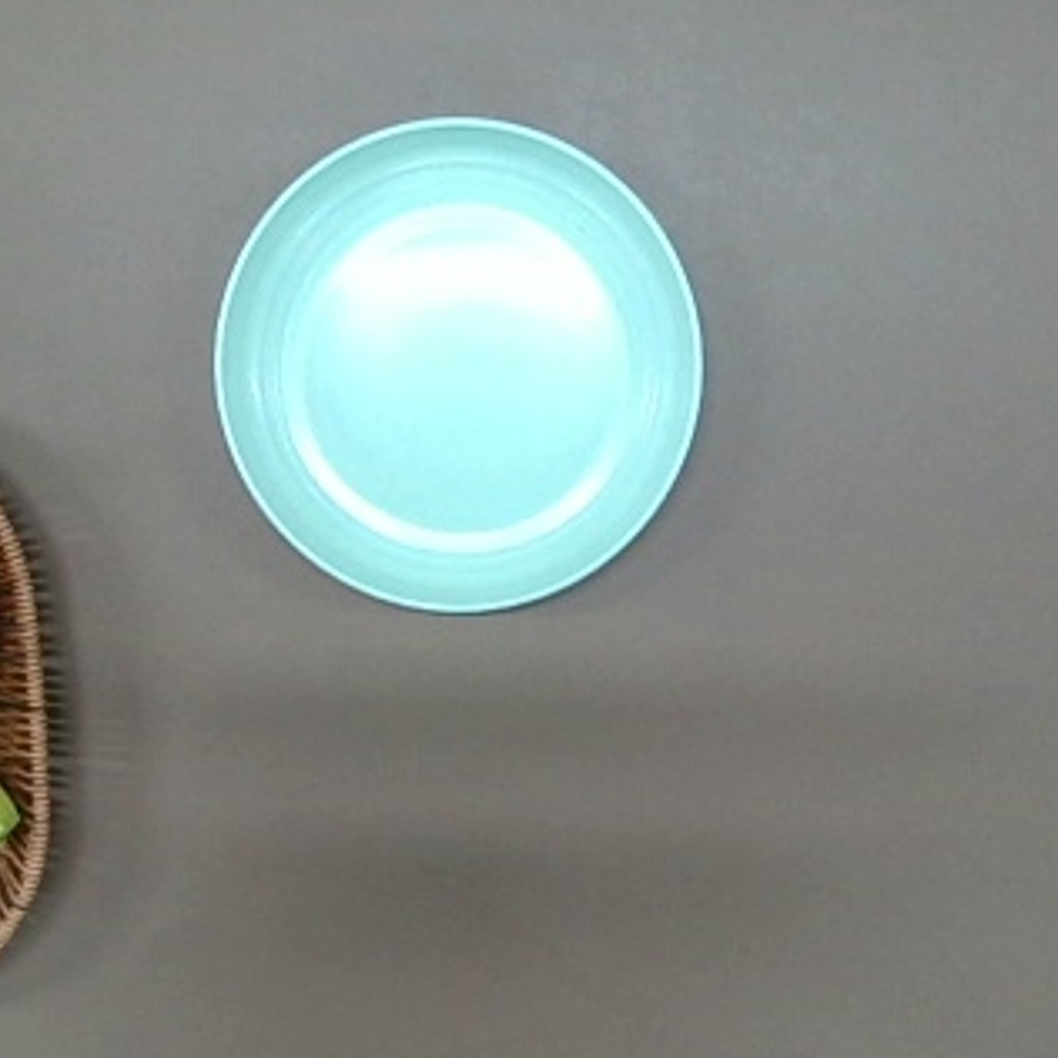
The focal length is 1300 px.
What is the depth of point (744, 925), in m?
0.57
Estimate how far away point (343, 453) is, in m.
0.55
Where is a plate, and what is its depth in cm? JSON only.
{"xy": [457, 343], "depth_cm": 54.0}
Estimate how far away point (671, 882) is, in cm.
57.5
